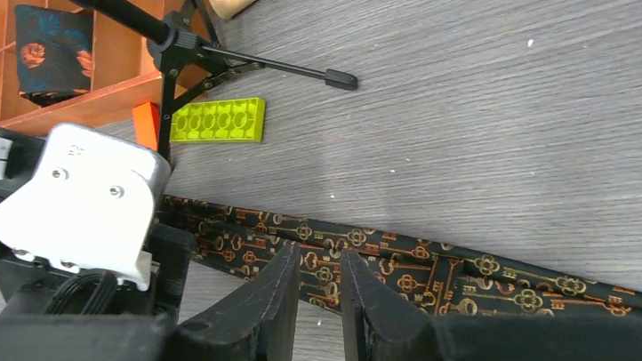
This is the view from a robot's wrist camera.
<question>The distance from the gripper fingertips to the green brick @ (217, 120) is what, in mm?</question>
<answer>198</answer>
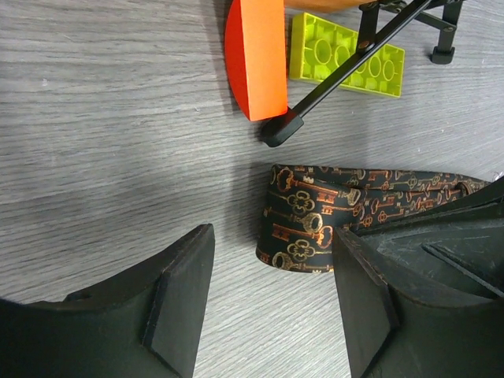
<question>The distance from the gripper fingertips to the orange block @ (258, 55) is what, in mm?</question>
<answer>78</answer>
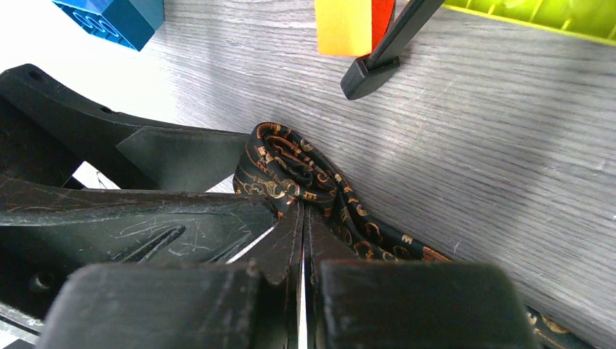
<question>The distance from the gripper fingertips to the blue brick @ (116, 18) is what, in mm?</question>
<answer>170</answer>
